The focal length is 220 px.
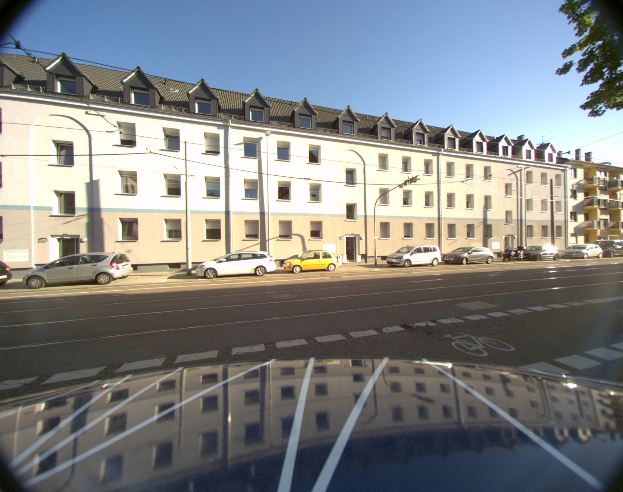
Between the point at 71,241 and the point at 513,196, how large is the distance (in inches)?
1548

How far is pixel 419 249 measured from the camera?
1635 centimetres

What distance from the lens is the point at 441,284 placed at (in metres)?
8.83

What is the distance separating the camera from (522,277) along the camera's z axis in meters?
10.1

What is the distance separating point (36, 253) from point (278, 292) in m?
15.7

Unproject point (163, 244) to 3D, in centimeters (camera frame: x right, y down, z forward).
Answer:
(-1001, -23, 1468)

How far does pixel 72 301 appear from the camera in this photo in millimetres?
7744

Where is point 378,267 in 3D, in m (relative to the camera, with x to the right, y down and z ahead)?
(4.84, 1.41, 16.20)

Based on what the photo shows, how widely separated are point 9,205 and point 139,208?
632cm

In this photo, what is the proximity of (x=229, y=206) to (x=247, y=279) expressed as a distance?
20.3 ft

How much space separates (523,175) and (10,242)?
4369 centimetres

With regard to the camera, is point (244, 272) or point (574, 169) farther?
point (574, 169)

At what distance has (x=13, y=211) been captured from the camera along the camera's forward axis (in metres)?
12.6

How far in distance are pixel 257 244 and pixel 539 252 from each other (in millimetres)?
25504

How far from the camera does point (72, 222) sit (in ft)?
43.9

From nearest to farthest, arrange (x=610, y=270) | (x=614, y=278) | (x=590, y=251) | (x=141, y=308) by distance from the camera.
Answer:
(x=141, y=308), (x=614, y=278), (x=610, y=270), (x=590, y=251)

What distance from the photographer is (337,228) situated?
60.0ft

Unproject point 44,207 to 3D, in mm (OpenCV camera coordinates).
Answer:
(-15935, -2438, 13017)

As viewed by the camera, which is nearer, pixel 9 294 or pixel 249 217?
pixel 9 294

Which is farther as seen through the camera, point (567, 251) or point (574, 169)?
point (574, 169)

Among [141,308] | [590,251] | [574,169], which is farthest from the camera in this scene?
[574,169]

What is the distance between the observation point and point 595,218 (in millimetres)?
27862

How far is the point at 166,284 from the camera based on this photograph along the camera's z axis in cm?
1145
